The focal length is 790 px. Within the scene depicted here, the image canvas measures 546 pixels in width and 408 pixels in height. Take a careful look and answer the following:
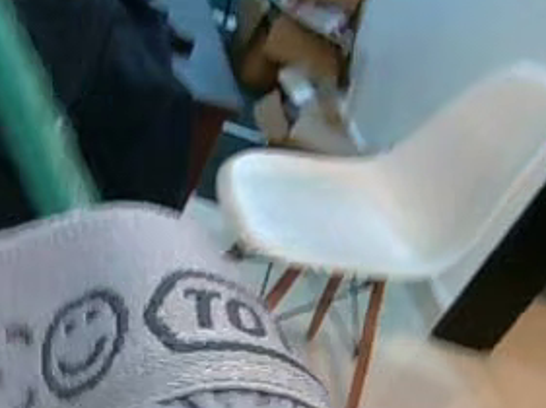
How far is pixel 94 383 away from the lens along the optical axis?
0.302 ft

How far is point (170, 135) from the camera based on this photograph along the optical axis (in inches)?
34.25

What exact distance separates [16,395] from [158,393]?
27mm

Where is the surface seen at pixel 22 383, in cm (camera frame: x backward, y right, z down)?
(-10.1, -3.4, 2.4)

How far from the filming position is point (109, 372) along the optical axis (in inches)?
3.60

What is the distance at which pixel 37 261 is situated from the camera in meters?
0.108

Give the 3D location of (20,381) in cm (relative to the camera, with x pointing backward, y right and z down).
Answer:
(-10.1, -3.4, 2.4)

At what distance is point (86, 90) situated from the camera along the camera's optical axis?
2.721 feet

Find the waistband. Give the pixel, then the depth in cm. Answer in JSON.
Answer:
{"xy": [84, 340], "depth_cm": 9.7}

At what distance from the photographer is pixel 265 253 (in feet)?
3.943

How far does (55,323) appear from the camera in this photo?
0.334 feet

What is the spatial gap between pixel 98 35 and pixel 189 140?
0.499ft

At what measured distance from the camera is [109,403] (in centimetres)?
8.9
